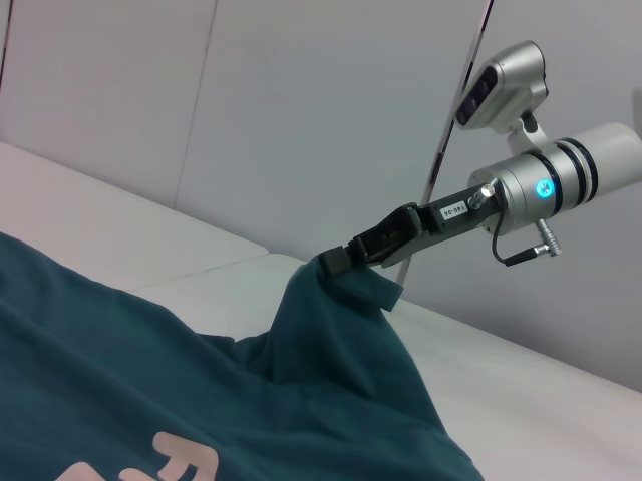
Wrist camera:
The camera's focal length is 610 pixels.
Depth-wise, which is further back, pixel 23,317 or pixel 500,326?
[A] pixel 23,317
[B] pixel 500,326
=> B
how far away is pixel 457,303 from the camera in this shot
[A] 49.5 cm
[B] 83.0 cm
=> B
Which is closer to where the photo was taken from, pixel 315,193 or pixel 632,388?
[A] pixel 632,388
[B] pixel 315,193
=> A
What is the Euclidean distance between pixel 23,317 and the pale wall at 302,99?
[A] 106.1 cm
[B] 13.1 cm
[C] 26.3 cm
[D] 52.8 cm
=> D
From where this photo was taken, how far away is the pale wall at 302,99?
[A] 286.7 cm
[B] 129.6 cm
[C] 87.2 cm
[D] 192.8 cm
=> C
